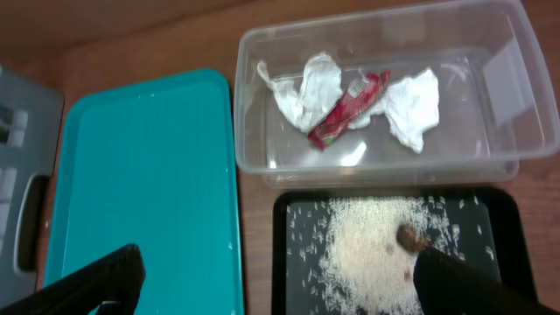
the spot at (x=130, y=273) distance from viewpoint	0.088 m
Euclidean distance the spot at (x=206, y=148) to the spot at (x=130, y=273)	0.358 m
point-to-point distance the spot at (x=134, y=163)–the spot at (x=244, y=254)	0.233 m
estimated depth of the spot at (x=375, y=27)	0.349 m
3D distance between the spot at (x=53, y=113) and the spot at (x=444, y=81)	0.642 m
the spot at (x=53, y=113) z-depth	0.503 m
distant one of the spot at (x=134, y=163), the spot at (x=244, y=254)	the spot at (x=134, y=163)
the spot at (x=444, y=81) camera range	0.387 m
